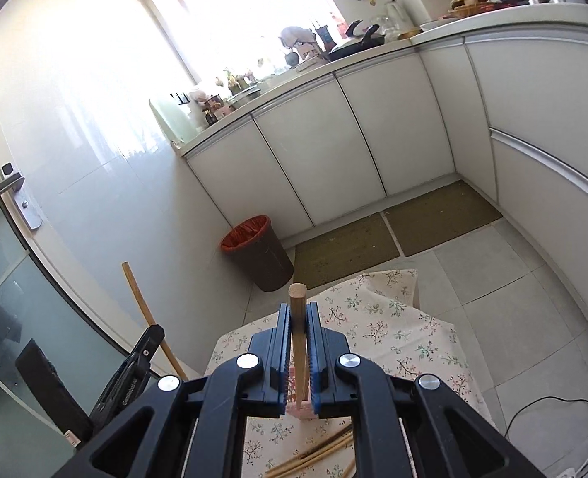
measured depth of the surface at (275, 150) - 112.3 centimeters
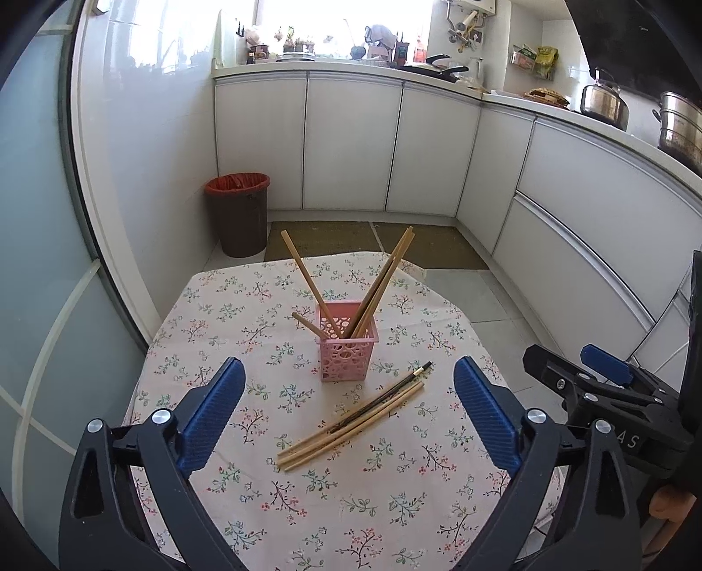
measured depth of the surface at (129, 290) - 34.9 centimeters
